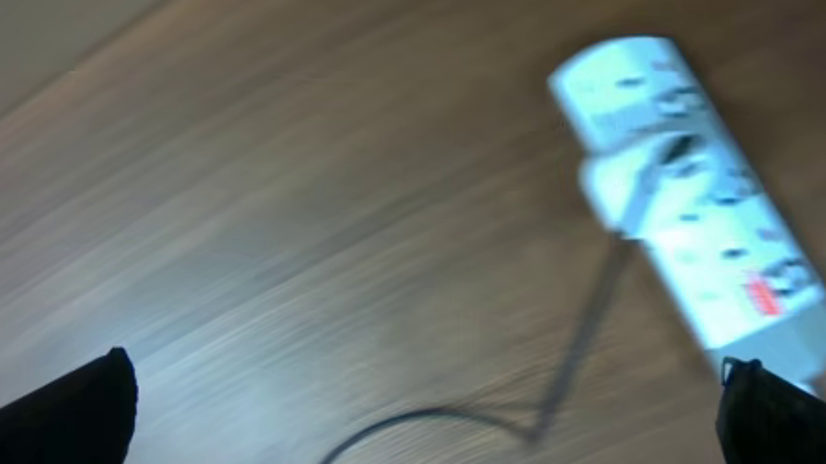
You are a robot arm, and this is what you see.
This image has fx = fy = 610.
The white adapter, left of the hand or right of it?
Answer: right
